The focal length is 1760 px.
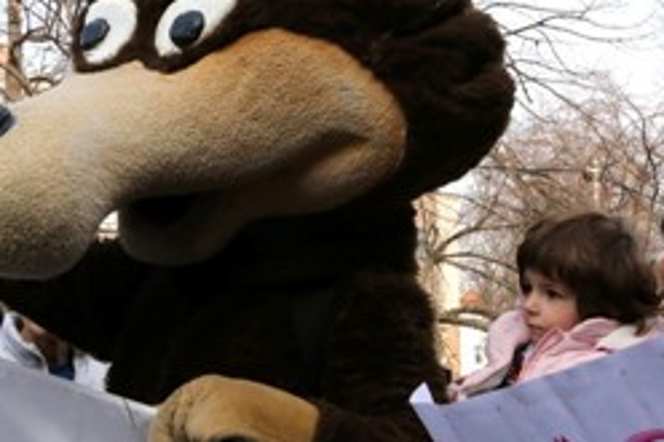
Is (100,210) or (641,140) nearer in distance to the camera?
(100,210)

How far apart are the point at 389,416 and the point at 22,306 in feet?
2.76

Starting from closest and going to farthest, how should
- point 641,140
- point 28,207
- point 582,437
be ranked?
point 582,437 → point 28,207 → point 641,140

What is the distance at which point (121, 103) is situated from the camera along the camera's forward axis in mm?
3001

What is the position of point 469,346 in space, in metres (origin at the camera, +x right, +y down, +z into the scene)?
(3.92, 3.58, 49.92)

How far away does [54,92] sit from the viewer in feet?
10.1

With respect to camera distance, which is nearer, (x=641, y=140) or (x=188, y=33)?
(x=188, y=33)

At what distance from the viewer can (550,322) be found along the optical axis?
3620 mm

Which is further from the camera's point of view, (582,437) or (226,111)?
(226,111)

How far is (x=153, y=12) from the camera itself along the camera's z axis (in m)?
3.20

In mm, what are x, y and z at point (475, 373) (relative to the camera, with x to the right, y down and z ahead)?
(333, 354, 4081)

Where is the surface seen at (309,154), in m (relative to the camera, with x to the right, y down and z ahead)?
(-0.04, -0.12, 3.13)

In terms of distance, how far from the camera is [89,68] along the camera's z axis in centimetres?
322

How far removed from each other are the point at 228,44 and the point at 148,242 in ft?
1.33

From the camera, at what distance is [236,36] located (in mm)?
3112

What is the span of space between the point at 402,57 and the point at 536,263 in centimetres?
67

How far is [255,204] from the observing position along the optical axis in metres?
3.19

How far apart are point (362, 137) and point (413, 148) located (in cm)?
11

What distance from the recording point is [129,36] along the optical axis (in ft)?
10.5

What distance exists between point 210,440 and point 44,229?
0.43 metres

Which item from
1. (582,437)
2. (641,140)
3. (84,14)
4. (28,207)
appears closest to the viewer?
(582,437)

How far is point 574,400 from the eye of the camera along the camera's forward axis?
1.88m

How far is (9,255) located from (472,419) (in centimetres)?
109
